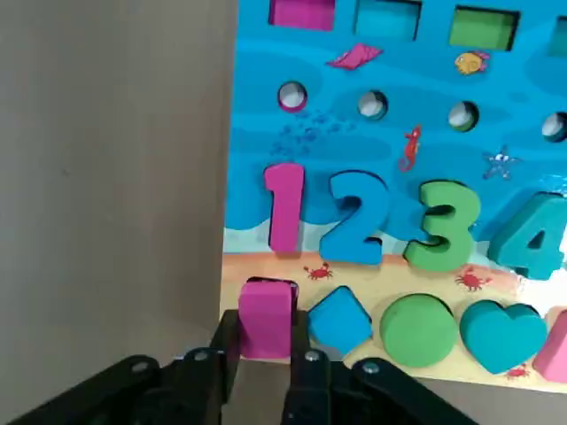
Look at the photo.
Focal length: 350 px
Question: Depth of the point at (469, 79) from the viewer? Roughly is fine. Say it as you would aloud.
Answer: thirteen centimetres

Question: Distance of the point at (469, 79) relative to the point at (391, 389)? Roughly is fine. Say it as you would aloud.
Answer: eleven centimetres

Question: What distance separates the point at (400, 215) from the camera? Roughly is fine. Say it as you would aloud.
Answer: fourteen centimetres

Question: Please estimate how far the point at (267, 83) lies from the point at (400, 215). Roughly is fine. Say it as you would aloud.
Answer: eight centimetres

